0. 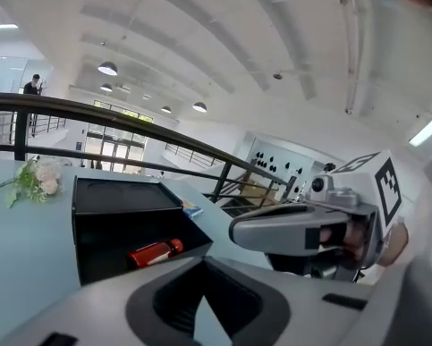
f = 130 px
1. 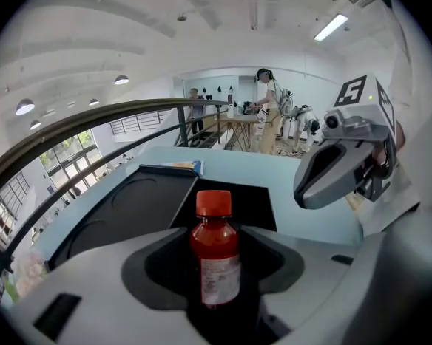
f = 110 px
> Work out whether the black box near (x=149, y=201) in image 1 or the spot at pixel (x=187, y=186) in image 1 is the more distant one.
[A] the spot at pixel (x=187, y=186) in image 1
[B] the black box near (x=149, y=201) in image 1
A
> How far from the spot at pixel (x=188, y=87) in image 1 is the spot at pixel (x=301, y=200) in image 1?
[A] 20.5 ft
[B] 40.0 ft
A
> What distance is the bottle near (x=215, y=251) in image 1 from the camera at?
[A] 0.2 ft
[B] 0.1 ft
A
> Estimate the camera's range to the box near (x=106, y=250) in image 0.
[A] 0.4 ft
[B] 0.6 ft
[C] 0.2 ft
B
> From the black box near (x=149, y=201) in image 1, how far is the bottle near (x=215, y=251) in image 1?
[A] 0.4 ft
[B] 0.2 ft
A
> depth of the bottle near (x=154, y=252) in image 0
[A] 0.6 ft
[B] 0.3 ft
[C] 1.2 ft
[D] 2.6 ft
A
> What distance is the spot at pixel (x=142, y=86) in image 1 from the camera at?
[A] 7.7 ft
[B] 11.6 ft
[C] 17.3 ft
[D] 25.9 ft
B
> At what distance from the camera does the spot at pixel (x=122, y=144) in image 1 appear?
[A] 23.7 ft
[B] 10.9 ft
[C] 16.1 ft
C
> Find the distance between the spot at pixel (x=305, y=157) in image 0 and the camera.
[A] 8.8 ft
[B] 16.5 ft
B
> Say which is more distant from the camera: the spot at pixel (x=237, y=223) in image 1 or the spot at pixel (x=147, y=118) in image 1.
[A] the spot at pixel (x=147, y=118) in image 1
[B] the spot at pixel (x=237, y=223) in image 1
A
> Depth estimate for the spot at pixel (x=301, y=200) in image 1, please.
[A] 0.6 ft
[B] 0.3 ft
B
